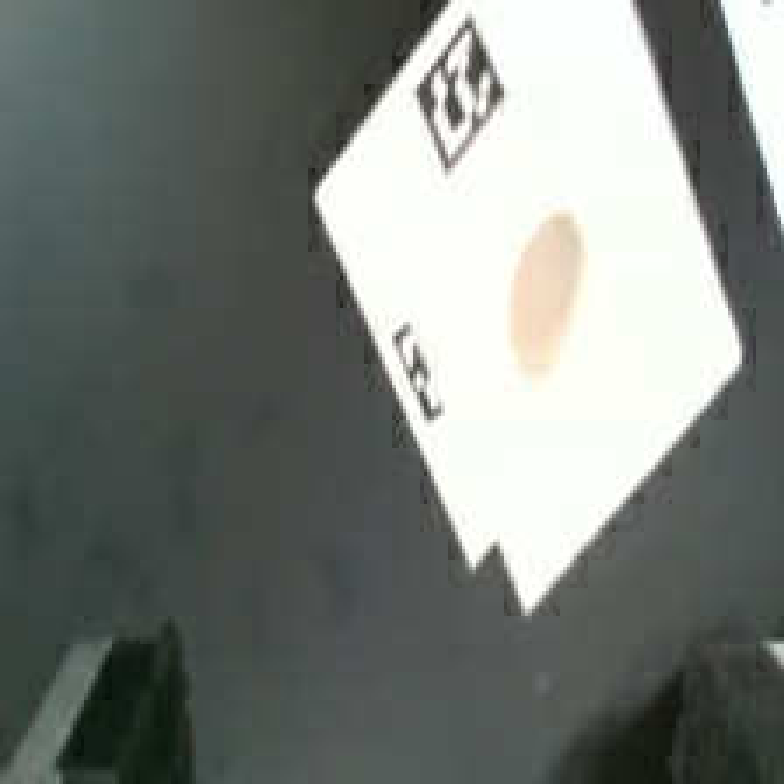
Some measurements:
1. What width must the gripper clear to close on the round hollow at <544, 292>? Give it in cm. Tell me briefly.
The width across the round hollow at <544, 292> works out to 2.1 cm.
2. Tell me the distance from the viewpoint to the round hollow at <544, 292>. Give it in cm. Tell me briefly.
The round hollow at <544, 292> lies at roughly 18.6 cm from the camera.
